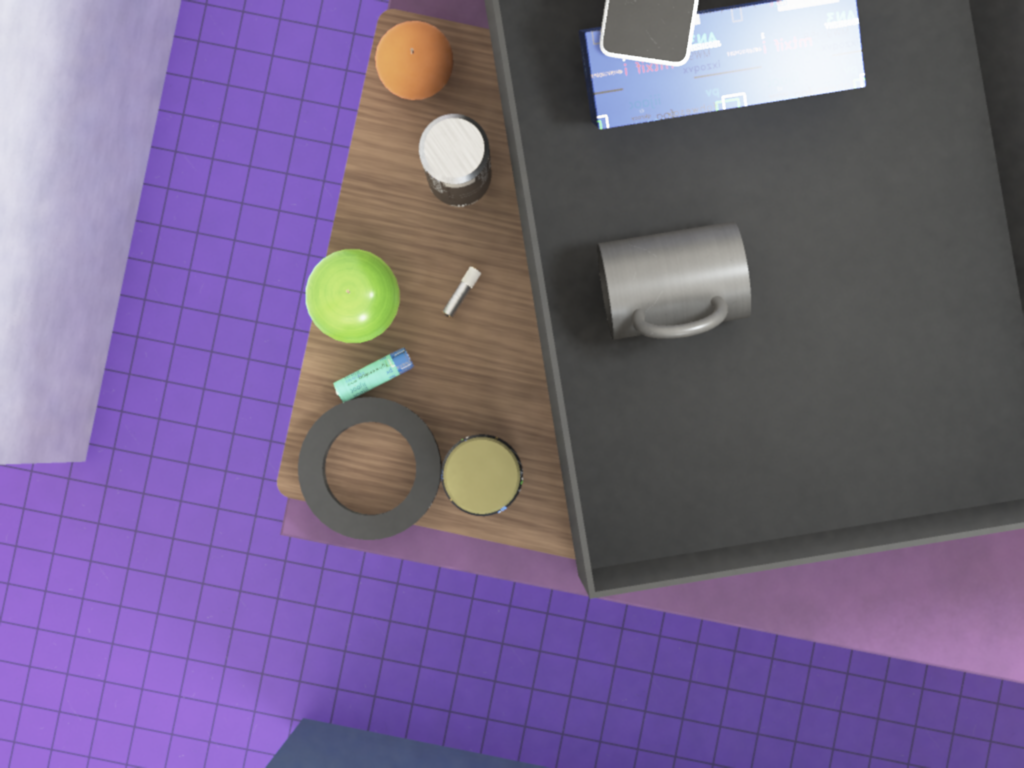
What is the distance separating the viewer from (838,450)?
145.3 centimetres

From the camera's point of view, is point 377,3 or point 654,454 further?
point 377,3

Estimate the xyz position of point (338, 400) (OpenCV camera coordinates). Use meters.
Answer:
(-0.143, 0.014, 1.456)

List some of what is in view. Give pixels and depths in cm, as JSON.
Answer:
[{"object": "battery", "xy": [373, 375], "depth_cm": 143.8}]

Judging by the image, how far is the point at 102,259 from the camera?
203.3cm

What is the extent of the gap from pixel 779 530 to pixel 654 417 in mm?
138

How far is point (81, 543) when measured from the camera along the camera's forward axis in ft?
7.022

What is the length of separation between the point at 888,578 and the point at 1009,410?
0.558ft

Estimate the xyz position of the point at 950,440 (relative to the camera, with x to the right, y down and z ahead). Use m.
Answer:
(0.360, 0.046, 1.453)

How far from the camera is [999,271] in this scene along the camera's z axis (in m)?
1.458

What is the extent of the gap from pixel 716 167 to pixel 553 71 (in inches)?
6.16

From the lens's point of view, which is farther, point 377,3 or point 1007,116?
point 377,3

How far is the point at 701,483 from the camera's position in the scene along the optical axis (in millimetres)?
1452

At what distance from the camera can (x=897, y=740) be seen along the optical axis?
83.95 inches

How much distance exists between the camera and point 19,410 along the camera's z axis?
181.8 centimetres

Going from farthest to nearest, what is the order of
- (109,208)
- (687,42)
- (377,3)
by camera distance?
(377,3)
(109,208)
(687,42)

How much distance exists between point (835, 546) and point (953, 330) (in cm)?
26.8

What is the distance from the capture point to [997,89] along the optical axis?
1427 millimetres
